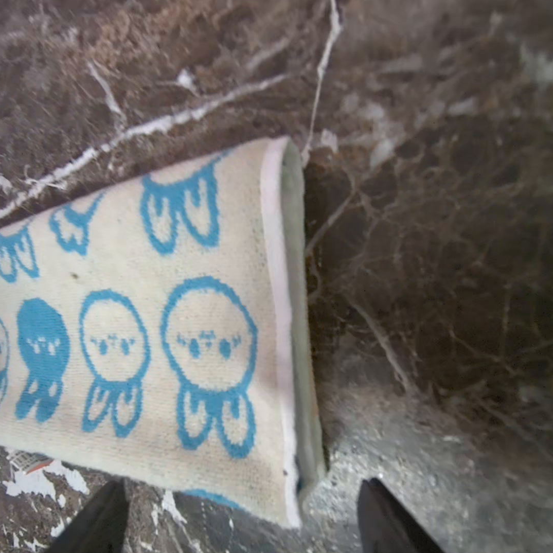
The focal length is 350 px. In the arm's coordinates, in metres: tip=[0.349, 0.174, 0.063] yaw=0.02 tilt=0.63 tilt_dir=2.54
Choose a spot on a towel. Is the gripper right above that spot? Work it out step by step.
Towel: pixel (120, 315)
Spot straight below the gripper: (280, 446)
Gap right in the image ≈ -0.082 m
Gap up in the image ≈ 0.037 m
Image right, in the arm's axes = (cos(yaw), sin(yaw)) = (cos(0.02), sin(0.02)) = (1.000, 0.020)
Image up, in the arm's axes = (-sin(yaw), cos(yaw)) = (-0.020, 1.000)
Move = gap right × image right + gap up × image up = -0.082 × (1.000, 0.020) + 0.037 × (-0.020, 1.000) = (-0.083, 0.035) m
Goal = tip + move = (0.349, 0.174) + (-0.083, 0.035) = (0.266, 0.209) m
Length of the move = √((-0.083)² + 0.035²) = 0.090 m
Lined up (within 0.02 m)? 0.090 ≥ 0.02, so no
